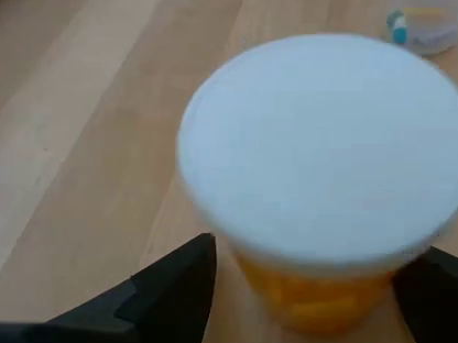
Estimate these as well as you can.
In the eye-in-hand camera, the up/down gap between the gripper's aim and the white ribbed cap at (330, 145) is 4 centimetres up.
